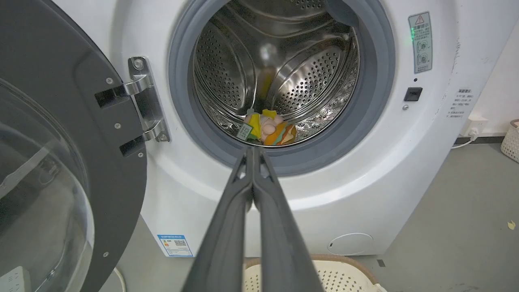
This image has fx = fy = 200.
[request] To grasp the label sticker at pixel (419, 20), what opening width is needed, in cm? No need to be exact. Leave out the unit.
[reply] 3
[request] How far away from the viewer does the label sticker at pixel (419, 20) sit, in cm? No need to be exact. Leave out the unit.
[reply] 24
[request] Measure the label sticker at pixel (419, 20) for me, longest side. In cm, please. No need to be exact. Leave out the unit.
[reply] 8
